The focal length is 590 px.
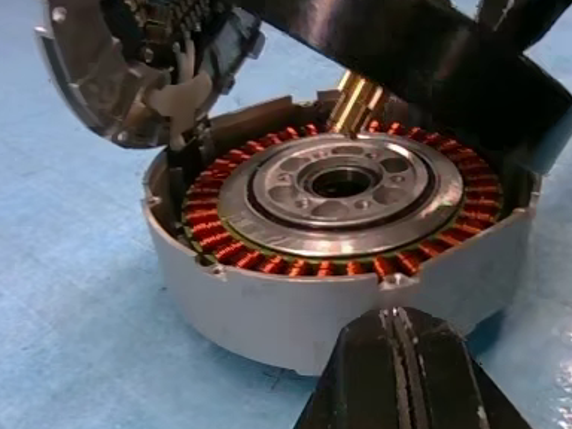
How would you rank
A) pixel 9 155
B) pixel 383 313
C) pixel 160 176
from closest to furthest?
pixel 383 313 → pixel 160 176 → pixel 9 155

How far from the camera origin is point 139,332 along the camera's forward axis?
15.2cm

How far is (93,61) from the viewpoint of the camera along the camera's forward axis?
0.412 feet

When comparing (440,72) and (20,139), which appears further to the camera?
(20,139)

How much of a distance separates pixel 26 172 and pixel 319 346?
161mm

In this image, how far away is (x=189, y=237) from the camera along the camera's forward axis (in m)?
0.138

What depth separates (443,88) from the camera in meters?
0.099

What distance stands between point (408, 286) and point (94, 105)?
7.7 centimetres

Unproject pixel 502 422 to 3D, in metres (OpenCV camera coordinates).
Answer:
(0.026, 0.025, 0.067)

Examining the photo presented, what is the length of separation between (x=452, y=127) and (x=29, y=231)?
0.483 feet

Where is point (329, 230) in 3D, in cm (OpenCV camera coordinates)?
(1.0, 0.4, 12.9)

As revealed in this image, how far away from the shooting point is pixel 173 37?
5.96 inches

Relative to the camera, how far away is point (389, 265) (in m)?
0.119

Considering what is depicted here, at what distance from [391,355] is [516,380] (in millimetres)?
67

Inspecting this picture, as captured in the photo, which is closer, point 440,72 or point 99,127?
point 440,72

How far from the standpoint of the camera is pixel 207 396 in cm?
13.4

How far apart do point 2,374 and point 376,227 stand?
9.7 cm

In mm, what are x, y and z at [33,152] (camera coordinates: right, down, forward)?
(-100, -24, 244)

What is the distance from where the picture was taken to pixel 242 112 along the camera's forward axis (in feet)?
0.582

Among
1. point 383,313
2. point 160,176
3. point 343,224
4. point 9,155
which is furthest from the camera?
point 9,155

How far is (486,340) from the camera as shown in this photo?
0.457ft

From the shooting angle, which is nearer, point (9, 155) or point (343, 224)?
point (343, 224)

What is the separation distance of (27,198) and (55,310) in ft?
0.218
